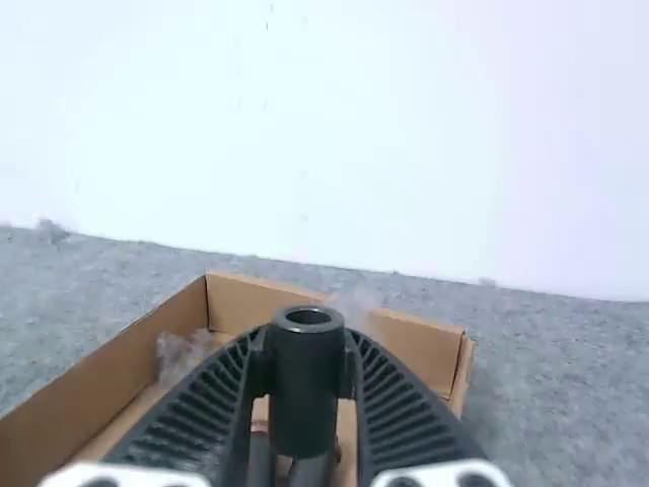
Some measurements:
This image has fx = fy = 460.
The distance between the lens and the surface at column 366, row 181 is 341 mm.
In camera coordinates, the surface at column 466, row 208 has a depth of 329 mm.
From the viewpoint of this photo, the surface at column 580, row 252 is 321 mm away.
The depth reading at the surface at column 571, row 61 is 275 mm.
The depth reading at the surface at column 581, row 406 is 234 mm.
